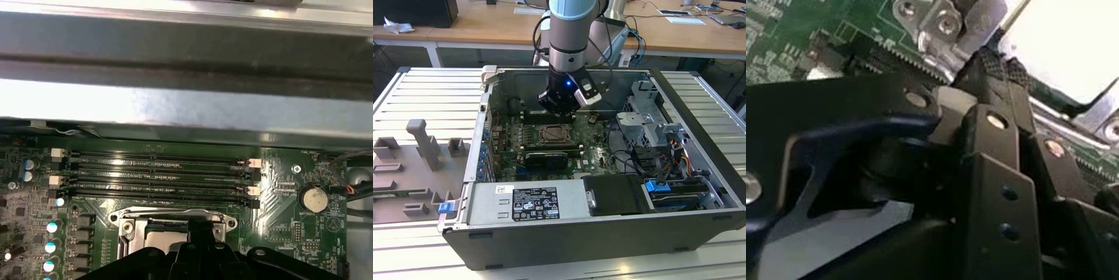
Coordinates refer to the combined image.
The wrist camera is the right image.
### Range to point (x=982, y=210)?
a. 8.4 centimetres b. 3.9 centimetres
a

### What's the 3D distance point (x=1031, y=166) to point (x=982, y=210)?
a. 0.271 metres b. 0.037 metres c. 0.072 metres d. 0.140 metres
b

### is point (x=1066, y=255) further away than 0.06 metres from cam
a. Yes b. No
a

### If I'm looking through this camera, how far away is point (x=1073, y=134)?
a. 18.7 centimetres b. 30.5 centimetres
a

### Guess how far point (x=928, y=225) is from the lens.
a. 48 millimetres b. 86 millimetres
b

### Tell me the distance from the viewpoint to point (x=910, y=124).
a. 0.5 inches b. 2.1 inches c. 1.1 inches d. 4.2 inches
d

